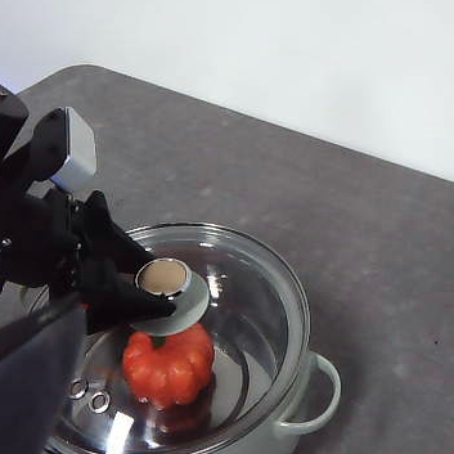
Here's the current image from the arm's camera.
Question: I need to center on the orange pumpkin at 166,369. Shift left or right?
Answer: left

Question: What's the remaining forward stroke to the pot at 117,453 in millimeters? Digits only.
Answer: 200

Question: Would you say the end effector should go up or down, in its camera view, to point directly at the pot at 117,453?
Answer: down

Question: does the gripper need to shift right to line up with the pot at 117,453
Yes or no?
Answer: No.

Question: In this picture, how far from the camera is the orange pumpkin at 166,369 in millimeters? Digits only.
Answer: 494

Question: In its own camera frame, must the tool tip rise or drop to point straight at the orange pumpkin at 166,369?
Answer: down

